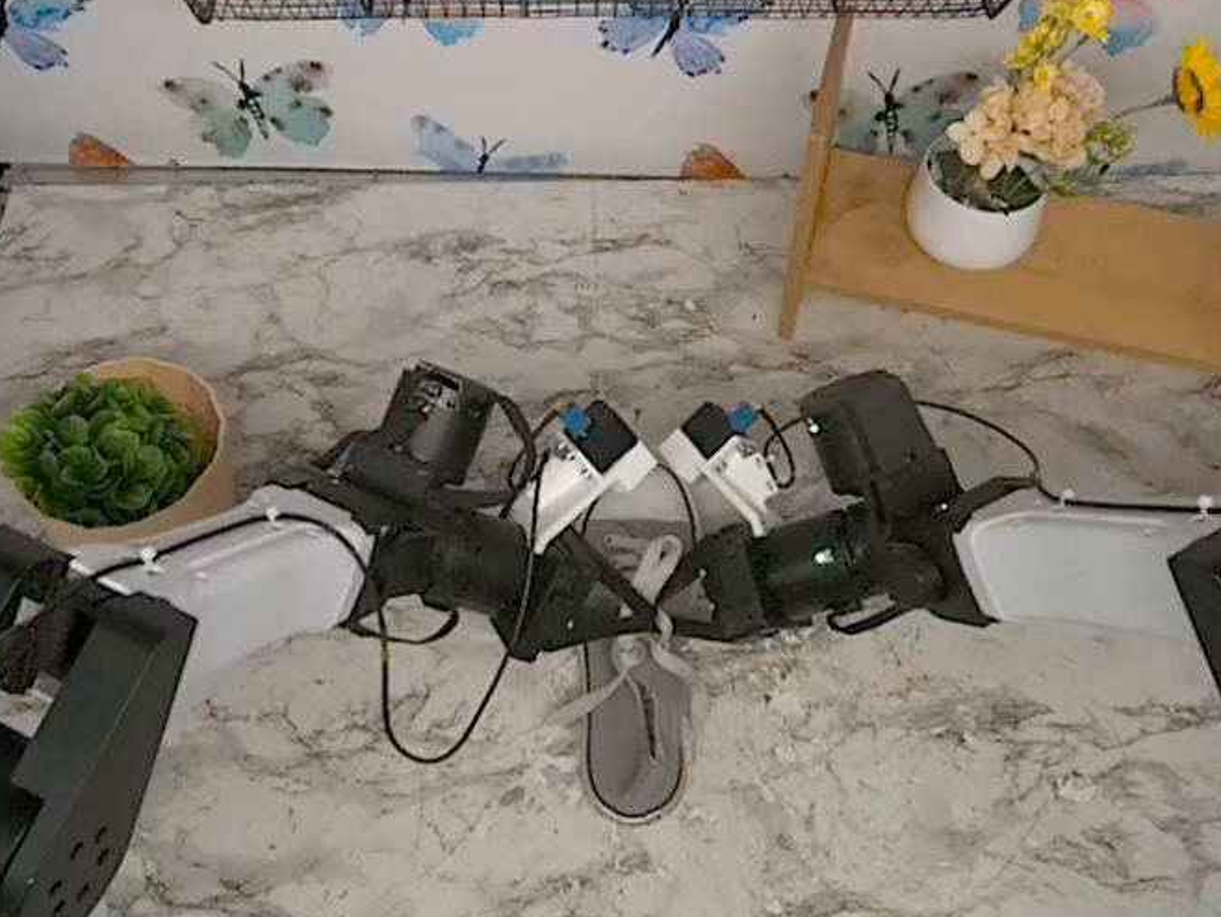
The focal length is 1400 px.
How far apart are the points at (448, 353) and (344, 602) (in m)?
0.457
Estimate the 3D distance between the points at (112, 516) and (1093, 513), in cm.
58.5
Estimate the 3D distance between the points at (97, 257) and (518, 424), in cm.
54.2
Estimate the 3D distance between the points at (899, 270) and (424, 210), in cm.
41.3
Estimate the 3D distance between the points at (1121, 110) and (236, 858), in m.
0.776
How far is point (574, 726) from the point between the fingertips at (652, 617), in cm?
9.7
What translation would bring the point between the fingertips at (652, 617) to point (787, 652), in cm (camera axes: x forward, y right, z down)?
7.8, 9.7, 4.1
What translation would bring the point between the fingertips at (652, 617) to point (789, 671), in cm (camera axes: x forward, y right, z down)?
7.1, 9.7, 5.2
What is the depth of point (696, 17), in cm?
114.7
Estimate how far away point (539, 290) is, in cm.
115.9
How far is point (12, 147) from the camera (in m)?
1.252
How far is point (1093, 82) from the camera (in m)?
0.989
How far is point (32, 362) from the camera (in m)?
1.108
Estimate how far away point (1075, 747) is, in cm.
90.9
